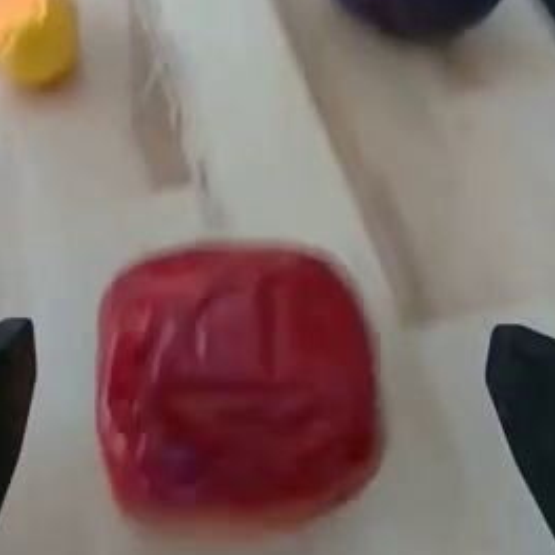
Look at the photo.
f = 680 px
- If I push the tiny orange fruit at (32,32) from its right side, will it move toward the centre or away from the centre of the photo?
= away from the centre
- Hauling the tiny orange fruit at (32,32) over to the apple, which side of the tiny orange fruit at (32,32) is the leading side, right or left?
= right
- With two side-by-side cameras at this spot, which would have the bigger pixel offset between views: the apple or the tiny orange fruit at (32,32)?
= the apple
